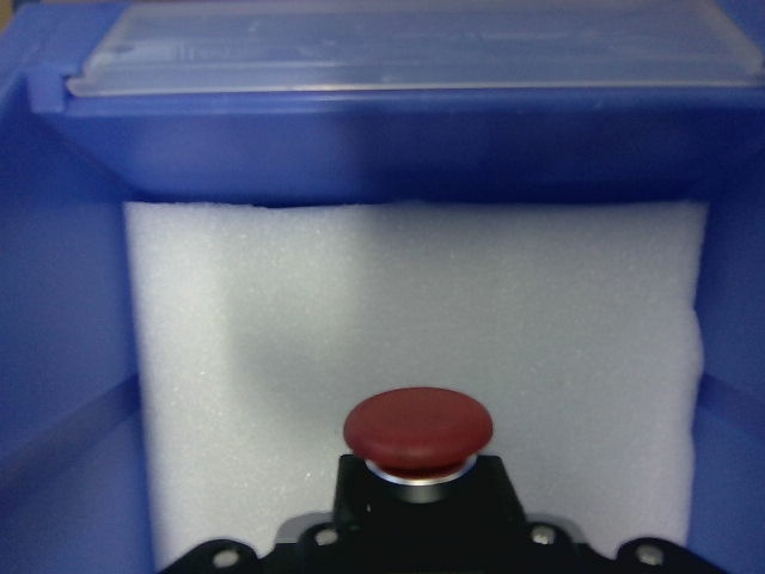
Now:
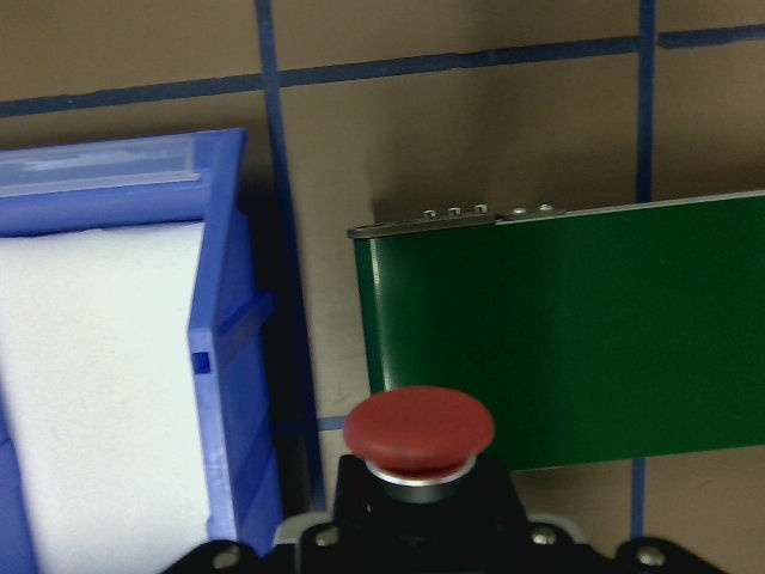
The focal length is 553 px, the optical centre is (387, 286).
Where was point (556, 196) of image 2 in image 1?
out of view
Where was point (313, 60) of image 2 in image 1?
out of view
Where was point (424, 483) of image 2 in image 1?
moved
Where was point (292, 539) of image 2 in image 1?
on the gripper
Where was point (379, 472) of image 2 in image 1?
moved
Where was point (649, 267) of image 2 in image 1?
out of view
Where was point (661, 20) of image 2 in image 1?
out of view
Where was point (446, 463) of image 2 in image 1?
moved
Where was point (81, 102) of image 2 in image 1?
out of view
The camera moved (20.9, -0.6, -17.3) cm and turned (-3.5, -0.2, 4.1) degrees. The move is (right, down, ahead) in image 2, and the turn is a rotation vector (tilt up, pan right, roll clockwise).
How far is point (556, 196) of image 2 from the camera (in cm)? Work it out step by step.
Same point in image 1: out of view, so can't triangulate
Depth ≈ 36.7 cm
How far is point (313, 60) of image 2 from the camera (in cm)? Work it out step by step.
Same point in image 1: out of view, so can't triangulate
Depth ≈ 35.2 cm
